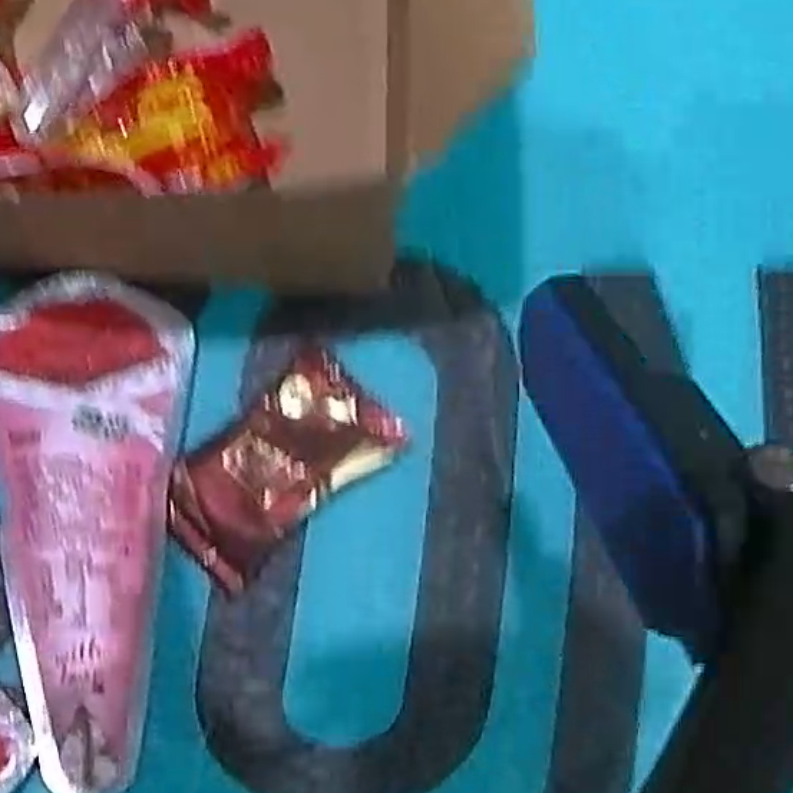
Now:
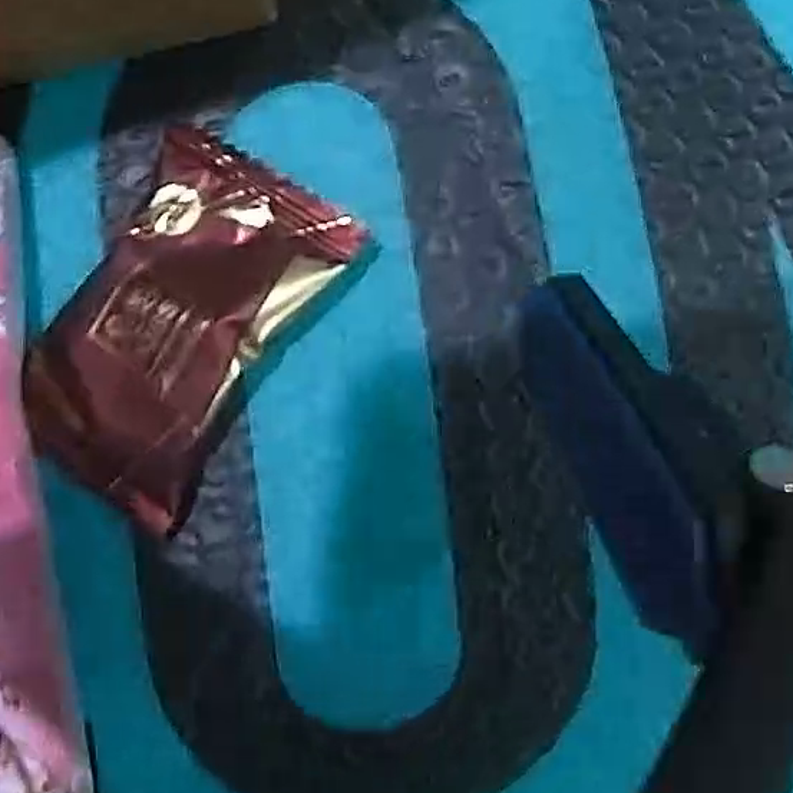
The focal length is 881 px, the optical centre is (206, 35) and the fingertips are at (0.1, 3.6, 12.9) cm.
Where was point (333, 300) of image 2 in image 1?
[379, 474]
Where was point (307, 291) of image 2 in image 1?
[367, 466]
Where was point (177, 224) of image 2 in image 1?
[293, 404]
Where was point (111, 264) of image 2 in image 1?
[246, 419]
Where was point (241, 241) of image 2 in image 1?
[332, 425]
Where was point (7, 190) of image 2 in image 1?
[184, 354]
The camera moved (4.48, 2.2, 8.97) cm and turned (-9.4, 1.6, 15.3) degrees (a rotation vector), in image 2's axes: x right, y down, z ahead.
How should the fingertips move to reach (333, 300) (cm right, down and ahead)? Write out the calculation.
Match in image 1: (379, 474)
Lens distortion: too large to triangulate
Depth by eye ≈ 15.1 cm
Right of the camera ≈ 2.3 cm
Down from the camera ≈ 4.7 cm
From the fingertips = (right, down, depth) − fingertips = (2.3, 4.7, 15.1) − (0.1, 3.6, 12.9) = (2.2, 1.1, 2.2) cm
Is that point where the fingertips would close? no
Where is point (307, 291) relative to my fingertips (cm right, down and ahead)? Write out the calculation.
Match in image 1: (367, 466)
Lens distortion: too large to triangulate
Depth by eye ≈ 14.4 cm
Right of the camera = (x − centre x) × depth / focal length = (307 − 206) × 14.4 / 881 = 1.7 cm
Down from the camera = (y − centre y) × depth / focal length = (291 − 35) × 14.4 / 881 = 4.2 cm
From the fingertips = (right, down, depth) − fingertips = (1.7, 4.2, 14.4) − (0.1, 3.6, 12.9) = (1.6, 0.6, 1.5) cm
Is that point where the fingertips would close? maybe
